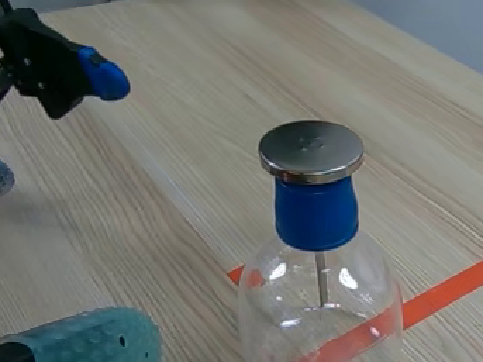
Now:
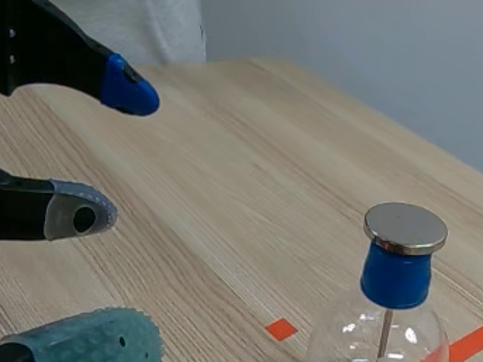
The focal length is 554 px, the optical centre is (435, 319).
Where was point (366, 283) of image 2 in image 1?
[279, 223]
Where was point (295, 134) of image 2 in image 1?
[294, 57]
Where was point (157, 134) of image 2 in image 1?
[145, 69]
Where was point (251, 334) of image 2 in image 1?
[210, 282]
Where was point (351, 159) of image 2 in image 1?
[352, 81]
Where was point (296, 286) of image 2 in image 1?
[268, 226]
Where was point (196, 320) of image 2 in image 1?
[154, 268]
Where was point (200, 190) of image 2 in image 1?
[181, 127]
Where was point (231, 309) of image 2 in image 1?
[194, 254]
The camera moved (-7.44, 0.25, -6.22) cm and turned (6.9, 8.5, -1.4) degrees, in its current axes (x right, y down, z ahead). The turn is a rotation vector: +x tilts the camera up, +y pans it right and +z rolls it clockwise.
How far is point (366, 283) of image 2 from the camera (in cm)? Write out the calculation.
Match in image 1: (279, 223)
Lens distortion: small
Corrected for the turn = (279, 223) rotated by (-6.9, -8.5, 1.4) degrees = (190, 282)
Parallax in x = 190 - 366 = -176 px
Pixels from centre = 190 - 435 = -245 px
Depth = (focal length * move right - pixels from centre * move ahead) / parallax = (554 * (-7.44) - (-245) * (-6.22)) / (-176) = (-4121.76 - 1523.9) / (-176) = -5645.66 / (-176) = 32.1 cm
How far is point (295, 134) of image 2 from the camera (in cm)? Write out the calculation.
Match in image 1: (294, 57)
Lens distortion: small
Corrected for the turn = (294, 57) rotated by (-6.9, -8.5, 1.4) degrees = (218, 120)
Parallax in x = 218 - 295 = -77 px
Pixels from centre = 218 - 435 = -217 px
Depth = (focal length * move right - pixels from centre * move ahead) / parallax = (554 * (-7.44) - (-217) * (-6.22)) / (-77) = (-4121.76 - 1349.74) / (-77) = -5471.5 / (-77) = 71.1 cm
